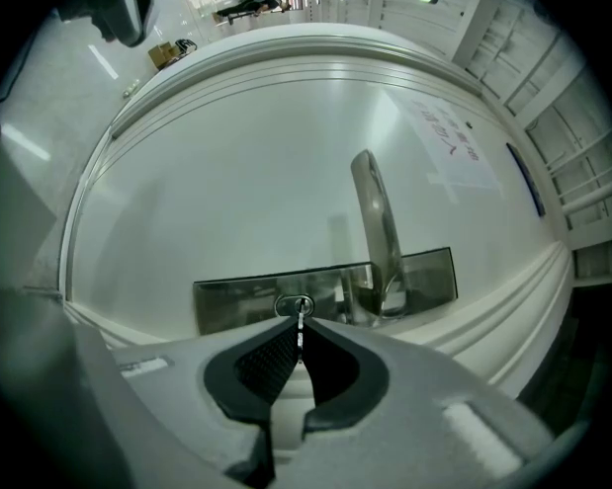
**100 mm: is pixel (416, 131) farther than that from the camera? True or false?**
true

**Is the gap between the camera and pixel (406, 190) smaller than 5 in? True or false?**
false

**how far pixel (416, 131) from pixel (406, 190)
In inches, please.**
Somewhere around 6.0 in.

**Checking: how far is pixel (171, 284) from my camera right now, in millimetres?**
Around 158 mm.

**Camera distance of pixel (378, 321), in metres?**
Close to 0.135 m.

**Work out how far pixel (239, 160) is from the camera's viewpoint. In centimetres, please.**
Roughly 19.3 cm.

